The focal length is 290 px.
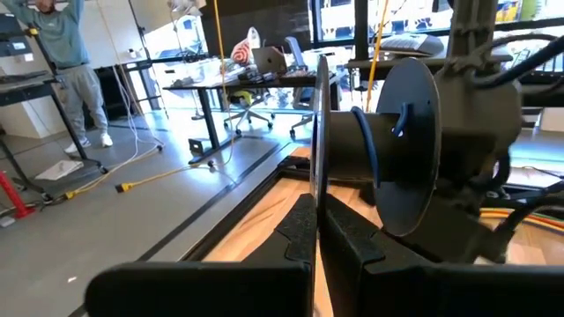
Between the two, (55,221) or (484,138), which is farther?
(55,221)

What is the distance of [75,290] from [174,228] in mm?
634

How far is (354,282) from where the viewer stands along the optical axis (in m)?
0.062

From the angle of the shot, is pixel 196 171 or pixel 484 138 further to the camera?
pixel 196 171

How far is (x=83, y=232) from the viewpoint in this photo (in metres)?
2.093

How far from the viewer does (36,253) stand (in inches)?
75.67

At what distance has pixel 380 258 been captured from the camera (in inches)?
2.35

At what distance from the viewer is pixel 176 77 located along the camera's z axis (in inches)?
102.74

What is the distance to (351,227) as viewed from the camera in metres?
0.075

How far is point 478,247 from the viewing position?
0.182 m

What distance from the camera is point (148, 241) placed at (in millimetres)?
1903

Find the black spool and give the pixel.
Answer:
(388,154)

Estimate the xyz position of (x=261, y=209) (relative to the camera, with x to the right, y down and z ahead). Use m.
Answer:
(-0.051, 0.106, 0.632)

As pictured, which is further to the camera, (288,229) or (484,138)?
(484,138)

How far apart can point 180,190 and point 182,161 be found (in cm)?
65.0

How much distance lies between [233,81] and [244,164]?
2.832 feet

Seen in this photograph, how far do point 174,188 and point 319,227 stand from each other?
8.769 feet

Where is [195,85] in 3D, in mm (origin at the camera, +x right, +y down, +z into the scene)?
(-782, -661, 2492)
